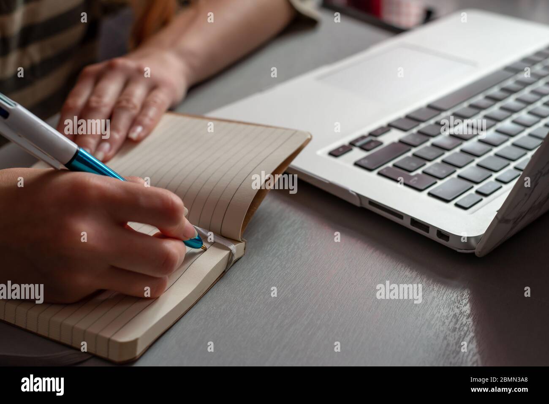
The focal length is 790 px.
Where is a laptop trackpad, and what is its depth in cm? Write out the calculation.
Location: (395, 73)
Opposite edges: (318, 79), (474, 63)
Apparent size = sqrt((474 - 318)^2 + (79 - 63)^2) = 157 px
Physical size ≈ 13.4 cm
Depth = focal length * physical size / apparent size = 790 * 13.4 / 157 = 67.4 cm
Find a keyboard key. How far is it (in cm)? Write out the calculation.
Location: (470, 90)
Opposite edges: (431, 107), (512, 71)
Apparent size = sqrt((512 - 431)^2 + (107 - 71)^2) = 89 px
Physical size ≈ 7.0 cm
Depth = focal length * physical size / apparent size = 790 * 7.0 / 89 = 62.1 cm
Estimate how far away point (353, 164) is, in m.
0.54
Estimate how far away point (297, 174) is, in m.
0.55
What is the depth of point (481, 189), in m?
0.50
